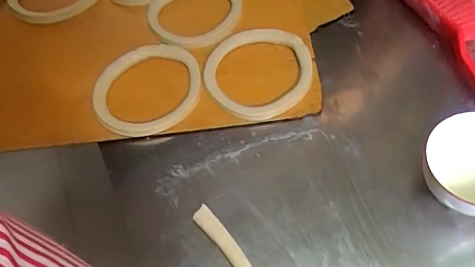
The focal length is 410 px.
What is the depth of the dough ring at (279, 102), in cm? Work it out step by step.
Edges: (203, 75), (313, 75)
Physical size ≈ 18.2 cm
Size in pixels = 313 - 203 = 110 px
Depth = focal length × physical size / size in pixels = 410 × 18.2 / 110 = 67.8 cm
